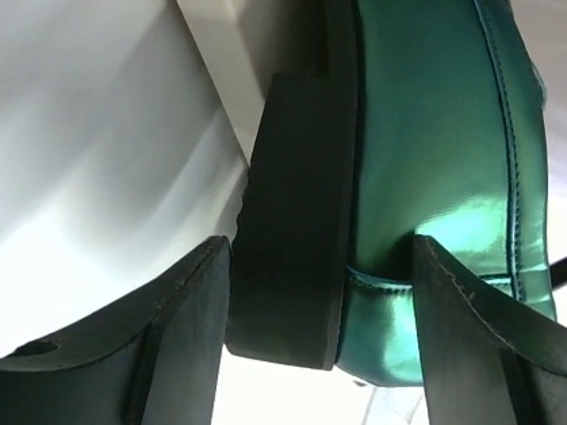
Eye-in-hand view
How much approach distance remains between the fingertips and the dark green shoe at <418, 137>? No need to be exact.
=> about 3 cm
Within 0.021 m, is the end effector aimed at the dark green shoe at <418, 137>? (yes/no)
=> no
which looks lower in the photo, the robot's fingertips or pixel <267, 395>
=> pixel <267, 395>
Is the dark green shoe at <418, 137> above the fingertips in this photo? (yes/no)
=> yes
